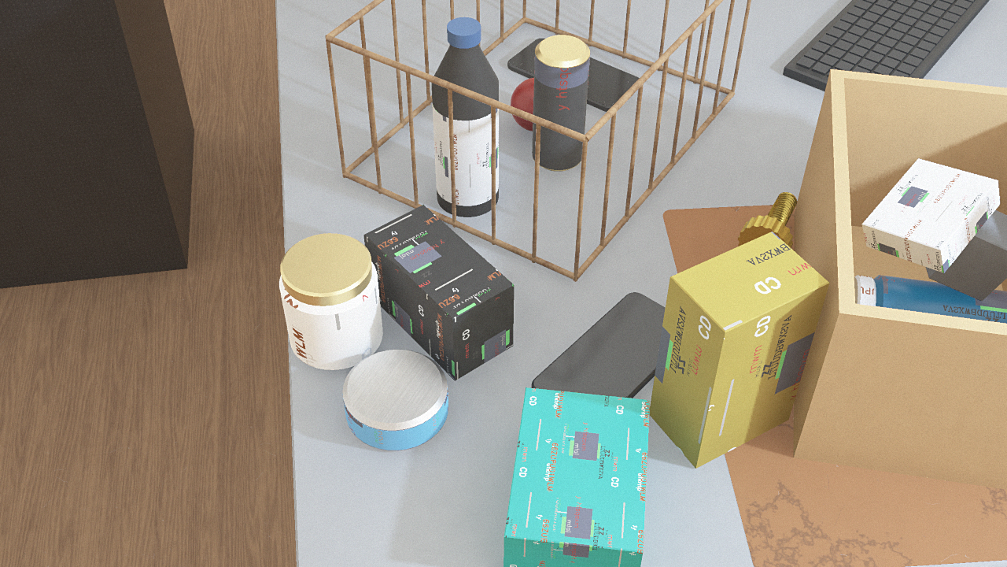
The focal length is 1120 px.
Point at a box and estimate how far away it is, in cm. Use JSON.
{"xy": [734, 346], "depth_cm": 80.2}
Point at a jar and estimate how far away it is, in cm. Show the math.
Location: (331, 301)
Opposite edges: (319, 234), (344, 368)
Size in the image = sqrt((344 - 319)^2 + (368 - 234)^2) = 136 px
True size: about 11.5 cm
Depth = focal length * true size / size in the image = 1120 * 11.5 / 136 = 94.7 cm
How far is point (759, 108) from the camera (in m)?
1.235
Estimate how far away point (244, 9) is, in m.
2.818
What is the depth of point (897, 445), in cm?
87.1
